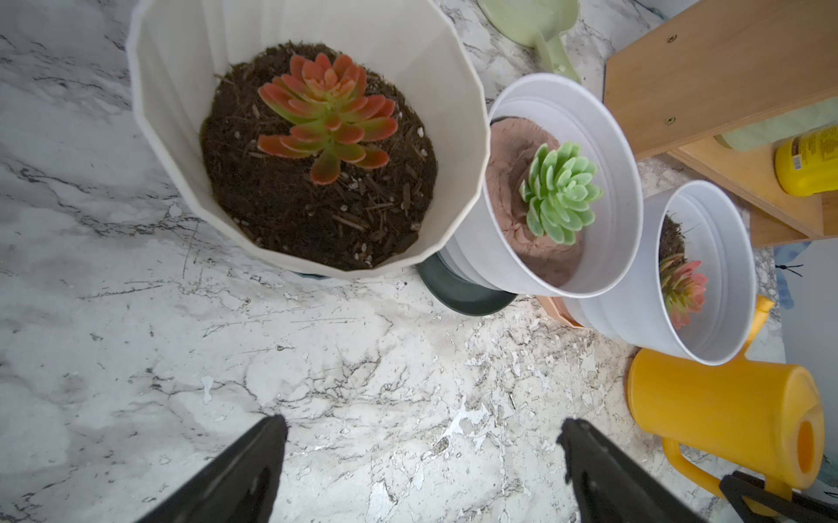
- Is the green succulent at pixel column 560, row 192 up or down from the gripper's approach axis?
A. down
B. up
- B
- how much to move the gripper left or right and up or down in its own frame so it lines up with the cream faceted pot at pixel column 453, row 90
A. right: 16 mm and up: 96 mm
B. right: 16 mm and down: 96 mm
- A
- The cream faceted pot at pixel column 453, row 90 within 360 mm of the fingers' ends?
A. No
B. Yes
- B
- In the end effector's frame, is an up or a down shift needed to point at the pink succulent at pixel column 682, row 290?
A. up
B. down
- B
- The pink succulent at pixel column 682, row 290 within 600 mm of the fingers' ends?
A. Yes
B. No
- A
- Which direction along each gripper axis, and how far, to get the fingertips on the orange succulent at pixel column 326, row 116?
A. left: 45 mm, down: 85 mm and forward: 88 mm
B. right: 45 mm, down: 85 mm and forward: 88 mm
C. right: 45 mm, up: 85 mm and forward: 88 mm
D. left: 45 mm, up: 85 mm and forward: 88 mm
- D
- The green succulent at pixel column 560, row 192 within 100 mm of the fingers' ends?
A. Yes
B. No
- B
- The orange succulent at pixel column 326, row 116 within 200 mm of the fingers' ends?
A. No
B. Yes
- B
